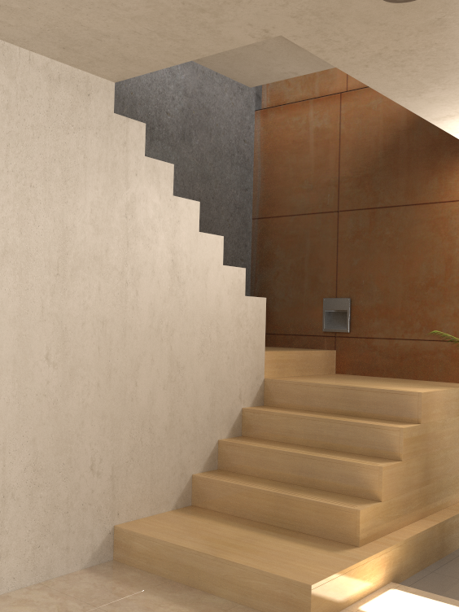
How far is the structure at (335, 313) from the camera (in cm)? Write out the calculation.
Edges: (336, 298), (336, 332)
Actual size: about 26.6 cm
Size in the image = 332 - 298 = 34 px
Focal length: about 720 px
Depth = focal length * actual size / size in the image = 720 * 26.6 / 34 = 563.3 cm
